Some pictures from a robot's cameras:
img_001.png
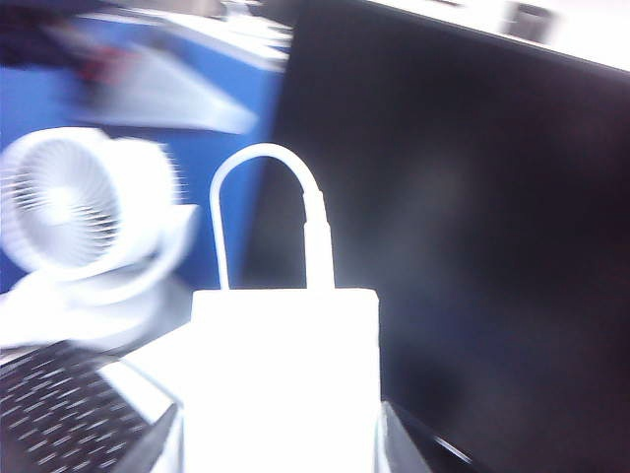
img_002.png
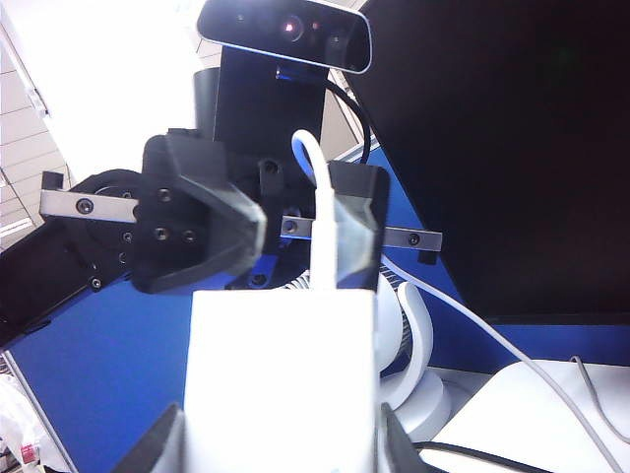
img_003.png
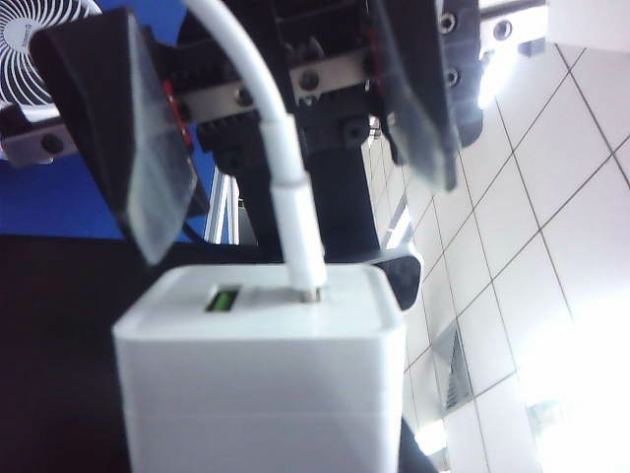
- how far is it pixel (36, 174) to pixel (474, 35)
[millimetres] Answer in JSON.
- {"value_mm": 741}
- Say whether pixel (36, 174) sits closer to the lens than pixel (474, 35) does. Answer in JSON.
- {"value": false}
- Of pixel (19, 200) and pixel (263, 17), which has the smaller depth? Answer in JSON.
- {"value": "pixel (263, 17)"}
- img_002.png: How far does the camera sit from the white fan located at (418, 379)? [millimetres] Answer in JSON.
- {"value_mm": 683}
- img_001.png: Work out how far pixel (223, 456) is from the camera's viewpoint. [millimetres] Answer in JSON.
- {"value_mm": 90}
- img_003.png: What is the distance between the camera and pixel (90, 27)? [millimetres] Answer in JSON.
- {"value_mm": 108}
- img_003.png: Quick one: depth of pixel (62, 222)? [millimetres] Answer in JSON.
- {"value_mm": 659}
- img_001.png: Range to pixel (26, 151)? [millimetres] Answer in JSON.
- {"value_mm": 544}
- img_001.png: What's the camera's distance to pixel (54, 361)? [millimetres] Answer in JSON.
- {"value_mm": 553}
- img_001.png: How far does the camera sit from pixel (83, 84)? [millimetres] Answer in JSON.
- {"value_mm": 206}
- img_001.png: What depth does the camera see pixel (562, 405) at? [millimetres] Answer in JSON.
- {"value_mm": 360}
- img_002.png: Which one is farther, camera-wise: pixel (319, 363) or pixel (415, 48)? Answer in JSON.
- {"value": "pixel (415, 48)"}
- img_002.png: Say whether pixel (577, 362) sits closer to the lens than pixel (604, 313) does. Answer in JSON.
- {"value": false}
